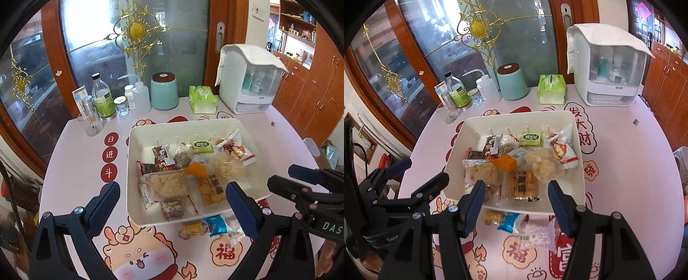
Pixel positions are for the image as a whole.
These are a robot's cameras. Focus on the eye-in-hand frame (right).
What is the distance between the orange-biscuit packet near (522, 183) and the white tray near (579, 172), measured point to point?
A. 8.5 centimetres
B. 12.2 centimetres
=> B.
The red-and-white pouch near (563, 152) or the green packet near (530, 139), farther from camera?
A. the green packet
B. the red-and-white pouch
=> A.
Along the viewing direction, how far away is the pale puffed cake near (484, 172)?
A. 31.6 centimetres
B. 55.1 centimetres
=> A.
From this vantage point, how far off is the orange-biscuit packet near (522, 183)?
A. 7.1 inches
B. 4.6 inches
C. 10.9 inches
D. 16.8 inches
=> C.
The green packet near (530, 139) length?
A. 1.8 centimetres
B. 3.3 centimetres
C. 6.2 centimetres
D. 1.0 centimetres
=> C.
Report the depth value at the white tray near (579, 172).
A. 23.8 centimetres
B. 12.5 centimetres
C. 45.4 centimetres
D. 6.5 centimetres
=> A.
